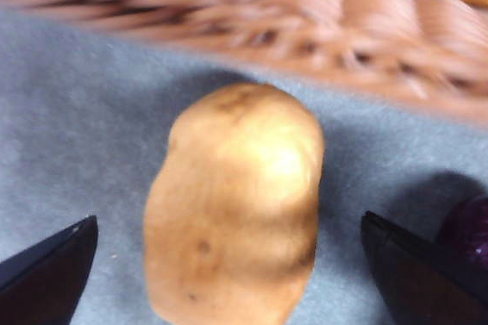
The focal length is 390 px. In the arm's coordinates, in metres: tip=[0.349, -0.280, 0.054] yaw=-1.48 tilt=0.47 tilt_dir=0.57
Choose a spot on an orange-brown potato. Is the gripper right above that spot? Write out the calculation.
Orange-brown potato: at (236, 209)
Going straight down, the gripper lands at: (230, 227)
Offset right in the picture ≈ 0.006 m
Offset up in the picture ≈ 0.008 m
Picture right, in the arm's axes = (cos(yaw), sin(yaw)) = (cos(-1.48), sin(-1.48)) = (0.091, -0.996)
Picture up, in the arm's axes = (-sin(yaw), cos(yaw)) = (0.996, 0.091)
Move = offset right × picture right + offset up × picture up = 0.006 × (0.091, -0.996) + 0.008 × (0.996, 0.091) = (0.009, -0.005) m
New position = tip + move = (0.349, -0.280) + (0.009, -0.005) = (0.358, -0.285) m
Distance to move = √(0.009² + (-0.005)²) = 0.010 m
Lined up (within 0.02 m)? 0.010 < 0.02, so yes
